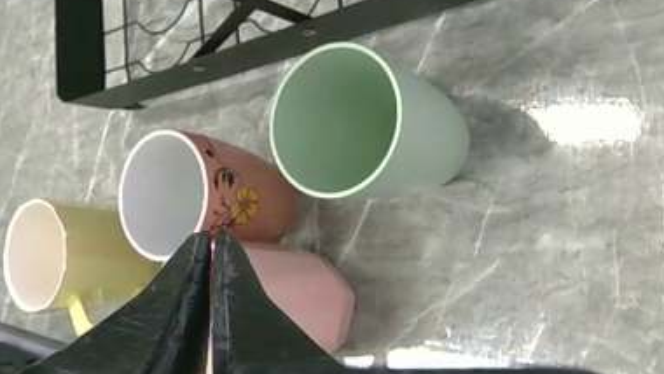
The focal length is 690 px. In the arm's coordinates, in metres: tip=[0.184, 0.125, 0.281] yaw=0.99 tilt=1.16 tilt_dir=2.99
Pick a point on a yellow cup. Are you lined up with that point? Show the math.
Yellow cup: at (72, 257)
Spot straight below the gripper: (604, 246)
Gap right in the image ≈ -0.306 m
Gap up in the image ≈ -0.009 m
Image right, in the arm's axes = (cos(yaw), sin(yaw)) = (cos(0.99), sin(0.99)) = (0.549, 0.836)
Image up, in the arm's axes = (-sin(yaw), cos(yaw)) = (-0.836, 0.549)
Move = gap right × image right + gap up × image up = -0.306 × (0.549, 0.836) + (-0.009) × (-0.836, 0.549) = (-0.160, -0.261) m
Target = tip + move = (0.184, 0.125) + (-0.160, -0.261) = (0.024, -0.136) m
Distance to move = √((-0.160)² + (-0.261)²) = 0.306 m
Lined up (within 0.02 m)? 0.306 ≥ 0.02, so no
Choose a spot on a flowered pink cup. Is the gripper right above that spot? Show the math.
Flowered pink cup: at (189, 182)
Spot straight below the gripper: (604, 246)
Gap right in the image ≈ -0.237 m
Gap up in the image ≈ 0.042 m
Image right, in the arm's axes = (cos(yaw), sin(yaw)) = (cos(0.99), sin(0.99)) = (0.549, 0.836)
Image up, in the arm's axes = (-sin(yaw), cos(yaw)) = (-0.836, 0.549)
Move = gap right × image right + gap up × image up = -0.237 × (0.549, 0.836) + 0.042 × (-0.836, 0.549) = (-0.165, -0.175) m
Target = tip + move = (0.184, 0.125) + (-0.165, -0.175) = (0.019, -0.050) m
Distance to move = √((-0.165)² + (-0.175)²) = 0.241 m
Lined up (within 0.02 m)? 0.241 ≥ 0.02, so no
